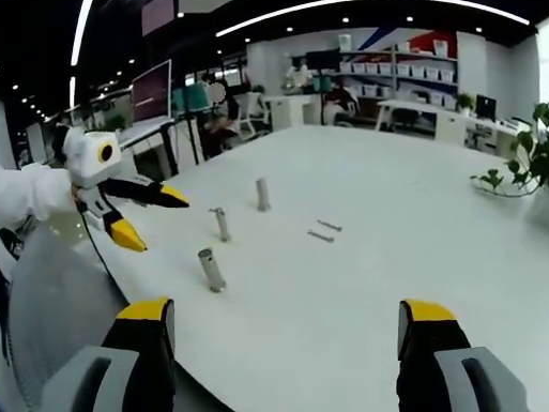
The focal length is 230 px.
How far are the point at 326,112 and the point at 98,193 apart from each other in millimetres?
4531

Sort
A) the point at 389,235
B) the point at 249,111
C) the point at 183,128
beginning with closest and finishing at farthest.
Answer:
the point at 389,235 → the point at 183,128 → the point at 249,111

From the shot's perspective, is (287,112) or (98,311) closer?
(98,311)

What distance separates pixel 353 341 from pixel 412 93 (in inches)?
209.43

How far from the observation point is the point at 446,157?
67.8 cm

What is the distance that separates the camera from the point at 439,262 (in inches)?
11.25

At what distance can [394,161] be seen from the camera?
2.202 feet

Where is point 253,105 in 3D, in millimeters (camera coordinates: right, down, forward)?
(-325, -1529, 3231)

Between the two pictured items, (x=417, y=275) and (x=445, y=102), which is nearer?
(x=417, y=275)

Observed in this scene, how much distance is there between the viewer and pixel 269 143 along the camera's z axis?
942 millimetres

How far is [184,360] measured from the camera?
205 mm

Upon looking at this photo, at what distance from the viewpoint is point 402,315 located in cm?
9.2

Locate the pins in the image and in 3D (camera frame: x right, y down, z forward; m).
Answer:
(210, 270), at (-0.083, 0.083, 0.280)

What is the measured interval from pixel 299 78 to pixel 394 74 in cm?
215.9

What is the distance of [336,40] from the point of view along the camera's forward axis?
4.345 meters

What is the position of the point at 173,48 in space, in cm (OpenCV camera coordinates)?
(-91.3, -142.5, 156.1)

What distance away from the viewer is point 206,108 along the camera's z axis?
187.9cm
